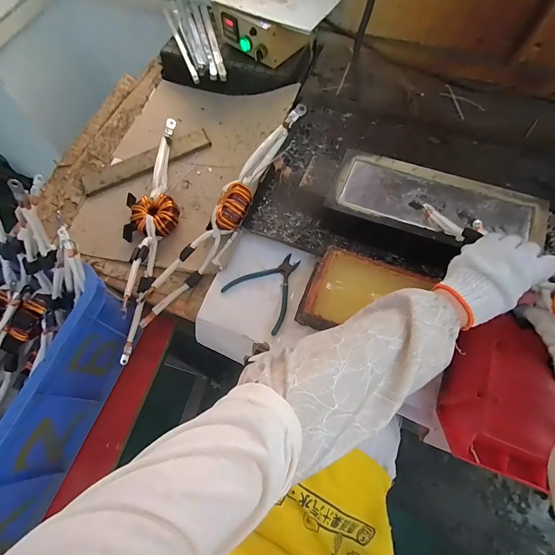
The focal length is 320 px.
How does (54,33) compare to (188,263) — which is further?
(54,33)

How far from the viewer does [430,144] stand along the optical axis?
0.714 m

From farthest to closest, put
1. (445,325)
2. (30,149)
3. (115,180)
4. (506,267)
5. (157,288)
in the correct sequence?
1. (30,149)
2. (115,180)
3. (157,288)
4. (506,267)
5. (445,325)

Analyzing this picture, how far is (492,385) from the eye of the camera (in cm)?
39.6

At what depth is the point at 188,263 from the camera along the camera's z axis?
638mm

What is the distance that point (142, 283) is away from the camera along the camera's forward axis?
62.2 cm

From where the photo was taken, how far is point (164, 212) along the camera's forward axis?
2.103ft

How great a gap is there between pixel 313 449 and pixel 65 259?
16.79 inches

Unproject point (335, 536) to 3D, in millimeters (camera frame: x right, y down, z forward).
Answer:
(75, 339, 408)

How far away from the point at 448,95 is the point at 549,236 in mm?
468

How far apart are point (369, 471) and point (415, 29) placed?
3.176ft

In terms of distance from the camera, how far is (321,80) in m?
0.832

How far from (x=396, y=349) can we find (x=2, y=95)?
146.0 cm

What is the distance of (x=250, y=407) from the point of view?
0.232 metres

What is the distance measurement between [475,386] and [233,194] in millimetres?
479

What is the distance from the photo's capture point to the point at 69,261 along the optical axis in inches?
17.87

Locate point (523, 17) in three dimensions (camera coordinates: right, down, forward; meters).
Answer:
(0.527, -0.558, 0.708)

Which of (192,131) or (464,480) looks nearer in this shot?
(192,131)

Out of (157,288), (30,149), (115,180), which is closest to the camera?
(157,288)

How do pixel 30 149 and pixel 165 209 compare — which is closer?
pixel 165 209

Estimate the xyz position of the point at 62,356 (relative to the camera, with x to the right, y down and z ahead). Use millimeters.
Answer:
(-312, 114, 450)

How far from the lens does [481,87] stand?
80.7cm

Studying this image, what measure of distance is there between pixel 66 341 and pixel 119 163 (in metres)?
0.477
